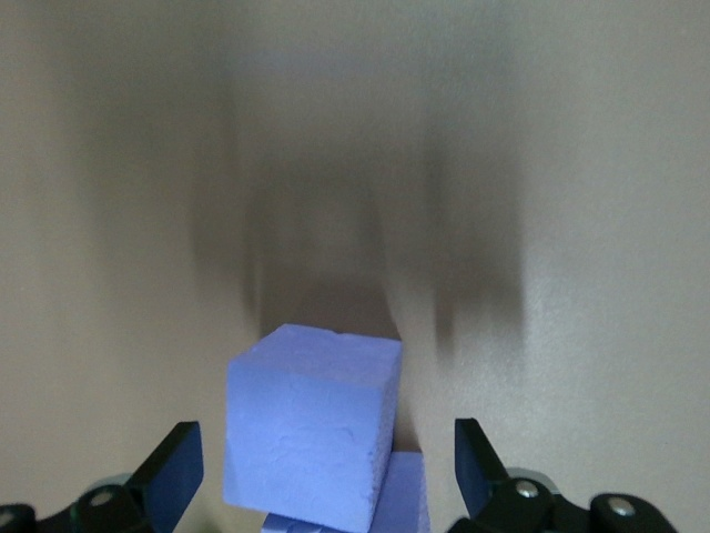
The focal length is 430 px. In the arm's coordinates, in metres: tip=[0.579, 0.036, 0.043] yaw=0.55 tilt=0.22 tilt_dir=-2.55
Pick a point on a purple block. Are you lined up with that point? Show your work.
Purple block: pixel (313, 439)
Going straight down, the gripper lands at: (329, 424)
Error right in the picture ≈ -0.002 m
Error up in the picture ≈ 0.003 m
Picture right, in the arm's axes = (cos(yaw), sin(yaw)) = (cos(0.55), sin(0.55)) = (0.853, 0.523)
Picture up, in the arm's axes = (-sin(yaw), cos(yaw)) = (-0.523, 0.853)
Move = error right * picture right + error up * picture up = -0.002 * (0.853, 0.523) + 0.003 * (-0.523, 0.853) = (-0.003, 0.002) m
Goal = tip + move = (0.579, 0.036) + (-0.003, 0.002) = (0.576, 0.038) m
Length of the move = sqrt((-0.003)^2 + 0.002^2) = 0.004 m
Lined up (within 0.02 m)? 0.004 < 0.02, so yes
